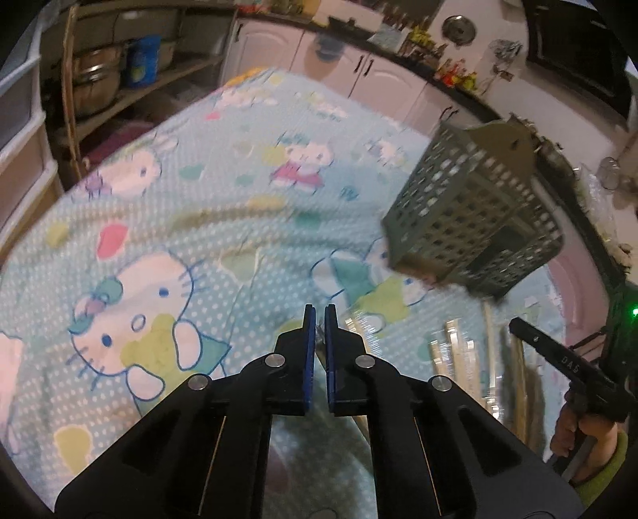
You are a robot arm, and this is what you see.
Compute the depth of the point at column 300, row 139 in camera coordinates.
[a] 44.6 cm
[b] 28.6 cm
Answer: [b]
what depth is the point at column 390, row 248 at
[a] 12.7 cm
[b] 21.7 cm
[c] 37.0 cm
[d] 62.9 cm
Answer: [b]
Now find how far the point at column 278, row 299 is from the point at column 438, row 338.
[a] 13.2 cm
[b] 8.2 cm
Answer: [a]
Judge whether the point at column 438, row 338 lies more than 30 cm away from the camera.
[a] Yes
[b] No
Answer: [b]
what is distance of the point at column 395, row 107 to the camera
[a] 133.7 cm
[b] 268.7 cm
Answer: [a]
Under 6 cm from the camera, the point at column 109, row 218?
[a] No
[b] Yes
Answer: [a]
